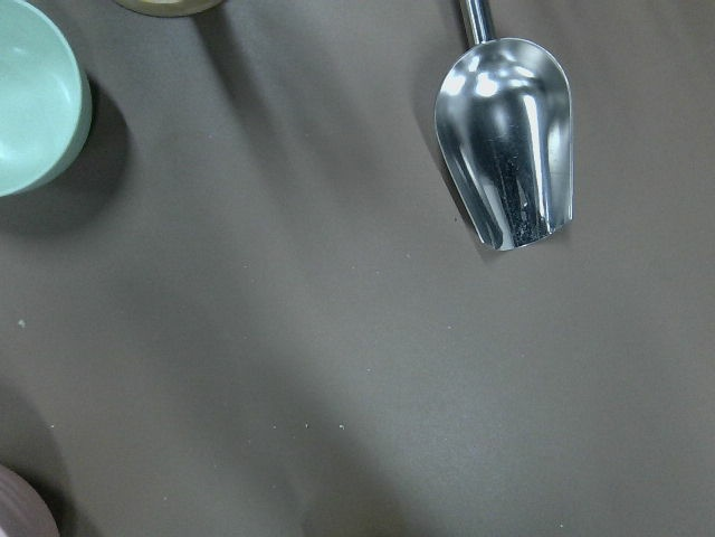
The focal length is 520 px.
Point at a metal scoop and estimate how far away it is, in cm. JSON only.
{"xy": [503, 109], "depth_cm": 36.0}
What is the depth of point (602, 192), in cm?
39.7
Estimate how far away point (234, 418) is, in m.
0.397
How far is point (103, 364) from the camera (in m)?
0.393
